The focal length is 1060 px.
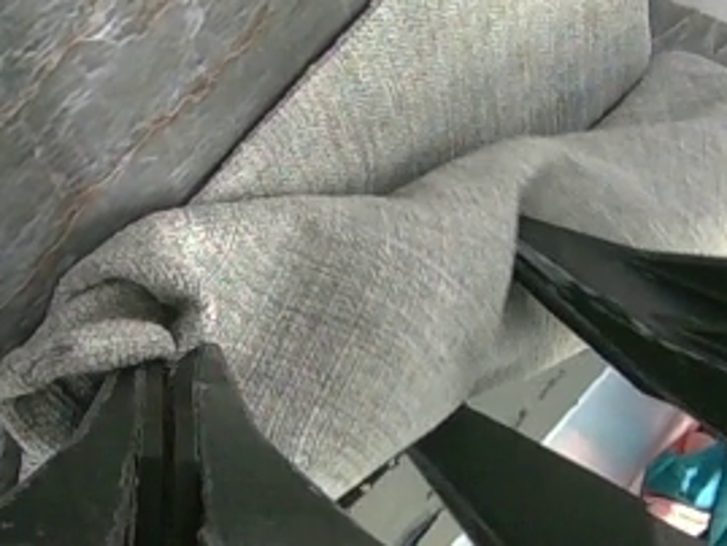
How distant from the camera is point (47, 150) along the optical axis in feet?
0.402

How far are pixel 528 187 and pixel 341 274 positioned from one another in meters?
0.062

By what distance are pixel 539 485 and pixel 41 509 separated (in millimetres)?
157

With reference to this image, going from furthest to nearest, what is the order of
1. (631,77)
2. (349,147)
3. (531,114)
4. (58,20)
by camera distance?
(631,77), (531,114), (349,147), (58,20)

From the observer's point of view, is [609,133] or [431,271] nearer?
[431,271]

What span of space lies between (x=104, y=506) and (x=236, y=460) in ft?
0.051

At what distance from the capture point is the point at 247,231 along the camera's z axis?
0.518 ft

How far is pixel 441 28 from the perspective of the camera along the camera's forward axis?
0.185 m

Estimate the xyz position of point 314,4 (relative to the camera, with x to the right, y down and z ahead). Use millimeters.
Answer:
(-7, -39, 154)

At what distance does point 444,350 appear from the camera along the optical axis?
0.607ft

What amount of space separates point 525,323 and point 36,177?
0.116 metres

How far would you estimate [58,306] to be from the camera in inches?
5.48

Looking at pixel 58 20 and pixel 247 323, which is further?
pixel 247 323

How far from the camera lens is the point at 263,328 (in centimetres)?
16.1

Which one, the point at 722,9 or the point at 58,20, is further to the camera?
the point at 722,9

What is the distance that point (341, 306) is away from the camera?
0.169 meters

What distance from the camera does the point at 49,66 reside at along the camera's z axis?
0.379 feet

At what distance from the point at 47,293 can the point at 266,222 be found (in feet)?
0.123

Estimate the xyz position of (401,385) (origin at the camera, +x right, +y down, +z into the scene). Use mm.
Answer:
(6, 18, 177)

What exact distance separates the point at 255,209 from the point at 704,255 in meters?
0.100

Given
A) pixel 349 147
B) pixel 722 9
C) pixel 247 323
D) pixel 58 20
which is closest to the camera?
pixel 58 20

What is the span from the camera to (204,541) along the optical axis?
0.261ft

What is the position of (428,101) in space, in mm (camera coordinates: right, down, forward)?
(11, -31, 194)
